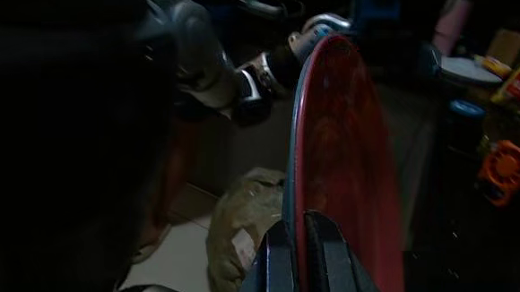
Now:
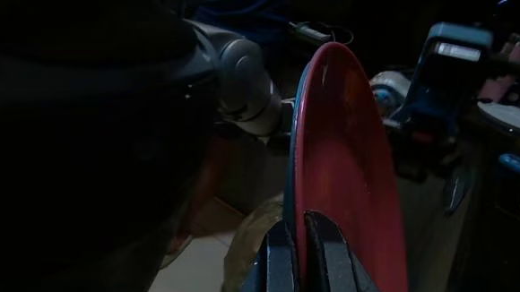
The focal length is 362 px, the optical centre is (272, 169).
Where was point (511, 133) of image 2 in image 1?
[460, 82]
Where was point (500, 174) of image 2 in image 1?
[452, 119]
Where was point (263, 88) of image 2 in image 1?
[215, 54]
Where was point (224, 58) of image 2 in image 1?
[175, 20]
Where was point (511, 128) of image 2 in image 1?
[460, 78]
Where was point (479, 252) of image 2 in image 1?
[436, 187]
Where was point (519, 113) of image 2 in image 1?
[467, 63]
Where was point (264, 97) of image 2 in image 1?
[219, 61]
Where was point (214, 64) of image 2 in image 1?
[167, 26]
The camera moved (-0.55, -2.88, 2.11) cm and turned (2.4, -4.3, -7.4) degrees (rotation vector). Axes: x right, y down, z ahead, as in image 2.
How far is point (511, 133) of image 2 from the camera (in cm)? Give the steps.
Same point in image 1: (460, 82)
Lens distortion: small
Without the rotation = (460, 82) rotated by (-2.4, 4.3, 7.4) degrees = (503, 122)
Disparity in y = 122 - 133 = -11 px
Pixels from centre = 122 - 169 = -47 px
Depth = (focal length * move down - pixels from centre * move ahead) / disparity = (362 * (-2.88) - (-47) * 2.11) / (-11) = (-1042.56 - (-99.17)) / (-11) = -943.39 / (-11) = 85.8 cm
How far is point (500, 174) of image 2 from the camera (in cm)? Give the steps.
Same point in image 1: (452, 119)
Lens distortion: small
Without the rotation = (452, 119) rotated by (-2.4, 4.3, 7.4) degrees = (491, 159)
Disparity in y = 159 - 174 = -15 px
Pixels from centre = 159 - 169 = -10 px
Depth = (focal length * move down - pixels from centre * move ahead) / disparity = (362 * (-2.88) - (-10) * 2.11) / (-15) = (-1042.56 - (-21.1)) / (-15) = -1021.46 / (-15) = 68.1 cm
